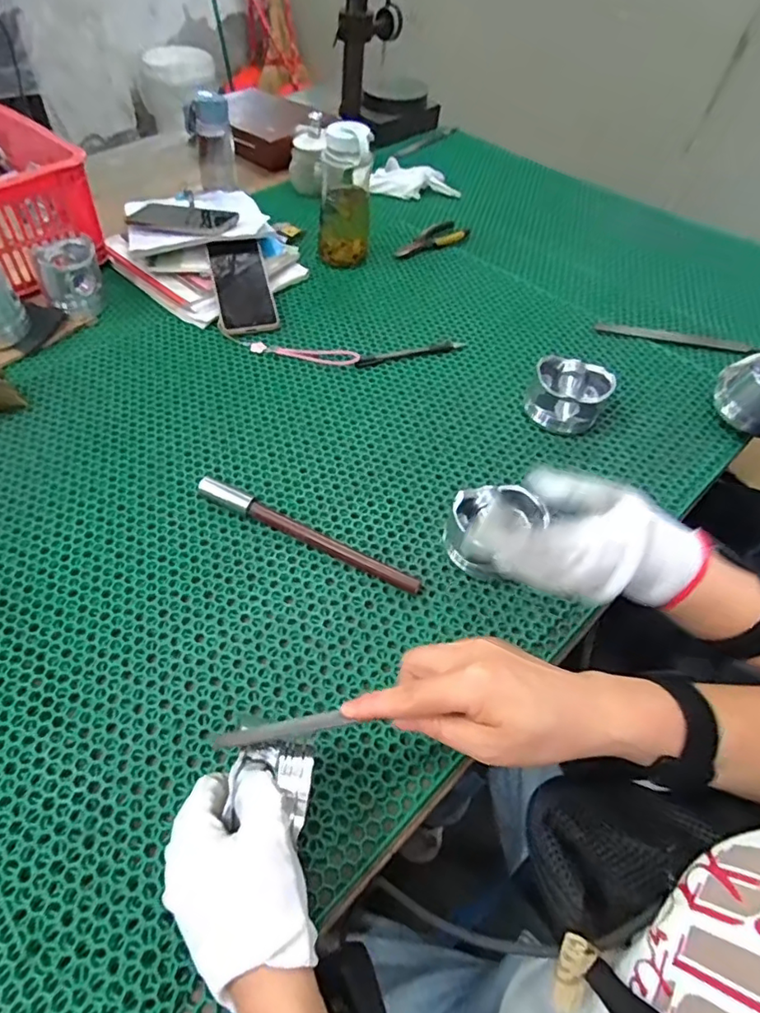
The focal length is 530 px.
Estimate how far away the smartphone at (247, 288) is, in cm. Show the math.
Edge pixels: (235, 240), (251, 335)
True size across the line of sight ≈ 13.6 cm
Size in pixels = sqrt((251 - 235)^2 + (335 - 240)^2) = 96 px
Depth = focal length * true size / size in pixels = 530 * 13.6 / 96 = 75.1 cm
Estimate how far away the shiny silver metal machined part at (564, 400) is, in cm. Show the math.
Edge pixels: (535, 367), (613, 394)
True size across the line of sight ≈ 9.7 cm
Size in pixels = sqrt((613 - 535)^2 + (394 - 367)^2) = 83 px
Depth = focal length * true size / size in pixels = 530 * 9.7 / 83 = 61.9 cm
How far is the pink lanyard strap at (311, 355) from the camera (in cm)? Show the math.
Edge pixels: (249, 350), (359, 360)
True size across the line of sight ≈ 14.6 cm
Size in pixels = sqrt((359 - 249)^2 + (360 - 350)^2) = 110 px
Depth = focal length * true size / size in pixels = 530 * 14.6 / 110 = 70.3 cm
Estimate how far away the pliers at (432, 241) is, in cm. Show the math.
Edge pixels: (394, 254), (470, 232)
True size across the line of sight ≈ 13.1 cm
Size in pixels = sqrt((470 - 394)^2 + (254 - 232)^2) = 79 px
Depth = focal length * true size / size in pixels = 530 * 13.1 / 79 = 87.9 cm
